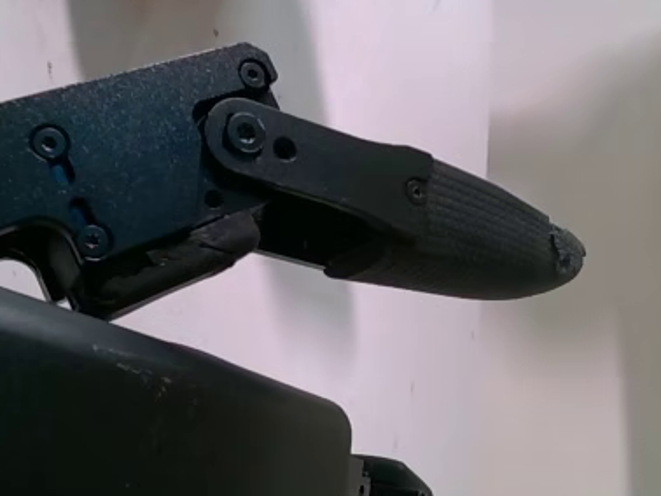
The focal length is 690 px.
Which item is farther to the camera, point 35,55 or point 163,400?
point 35,55

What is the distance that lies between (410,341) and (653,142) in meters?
0.549

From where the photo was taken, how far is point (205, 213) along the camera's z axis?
0.285ft

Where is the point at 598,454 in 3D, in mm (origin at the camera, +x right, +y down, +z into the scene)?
(296, 229, 776)

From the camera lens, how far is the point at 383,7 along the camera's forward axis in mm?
438

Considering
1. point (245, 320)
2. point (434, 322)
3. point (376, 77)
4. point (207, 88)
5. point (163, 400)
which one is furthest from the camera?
point (434, 322)

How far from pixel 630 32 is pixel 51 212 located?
957mm

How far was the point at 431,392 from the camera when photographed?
0.497m

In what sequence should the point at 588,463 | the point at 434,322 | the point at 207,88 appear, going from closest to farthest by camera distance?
the point at 207,88, the point at 434,322, the point at 588,463

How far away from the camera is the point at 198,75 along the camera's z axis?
0.090 m

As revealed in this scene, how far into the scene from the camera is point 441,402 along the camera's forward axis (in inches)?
20.41

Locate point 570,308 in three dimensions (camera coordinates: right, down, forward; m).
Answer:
(0.284, 0.072, 0.831)

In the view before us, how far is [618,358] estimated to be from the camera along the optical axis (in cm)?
79.6

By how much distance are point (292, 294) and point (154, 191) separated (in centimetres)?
23.6

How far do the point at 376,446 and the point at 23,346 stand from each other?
0.363 m

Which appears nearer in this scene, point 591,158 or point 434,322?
point 434,322

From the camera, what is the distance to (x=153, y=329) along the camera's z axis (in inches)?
8.83

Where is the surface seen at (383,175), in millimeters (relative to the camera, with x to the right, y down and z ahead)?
(7, -10, 95)

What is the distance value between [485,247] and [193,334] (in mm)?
165

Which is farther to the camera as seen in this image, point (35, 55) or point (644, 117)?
point (644, 117)

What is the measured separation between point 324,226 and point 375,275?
0.011 m

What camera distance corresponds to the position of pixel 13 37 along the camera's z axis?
175 mm

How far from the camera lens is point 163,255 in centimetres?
8.5
